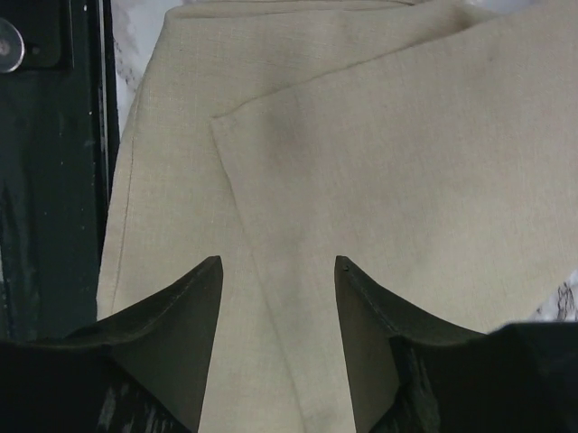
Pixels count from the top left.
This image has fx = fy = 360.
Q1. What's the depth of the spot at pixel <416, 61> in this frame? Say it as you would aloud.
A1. two hundred seventeen millimetres

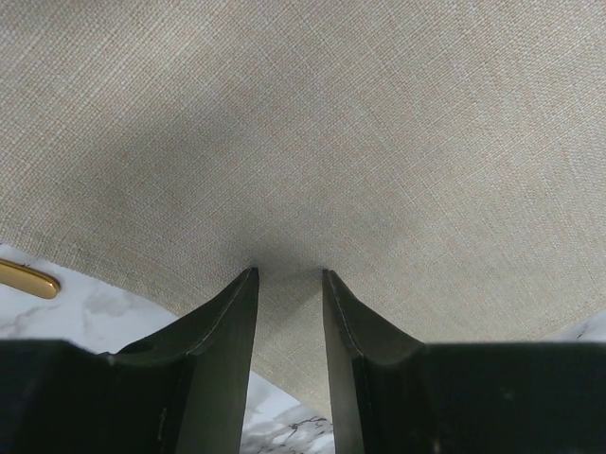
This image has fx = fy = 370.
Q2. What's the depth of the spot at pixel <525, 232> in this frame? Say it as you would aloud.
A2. one hundred fifty-one millimetres

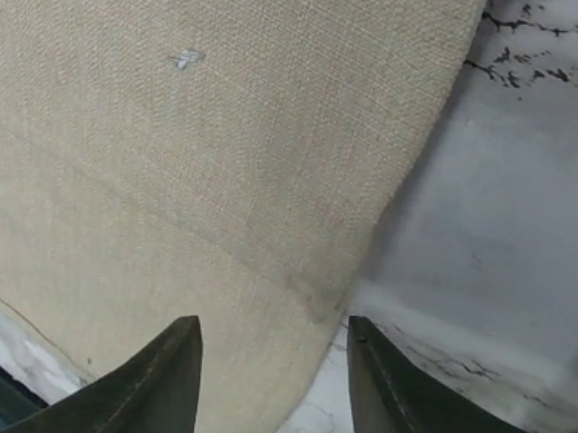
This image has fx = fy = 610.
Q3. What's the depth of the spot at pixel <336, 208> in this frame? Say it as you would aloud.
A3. one hundred fifty-four millimetres

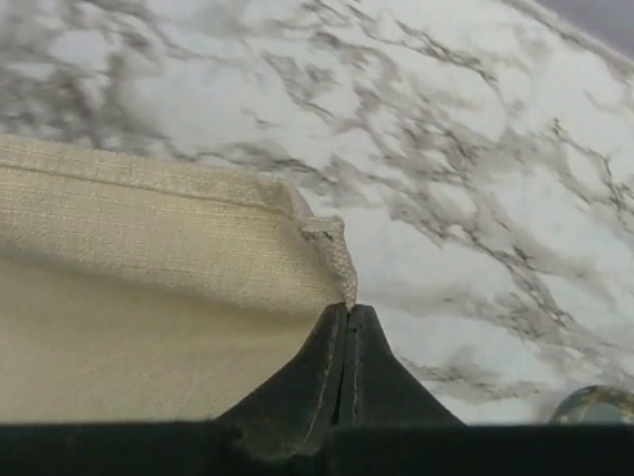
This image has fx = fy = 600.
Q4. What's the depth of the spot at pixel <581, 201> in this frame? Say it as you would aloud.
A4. four hundred sixty-five millimetres

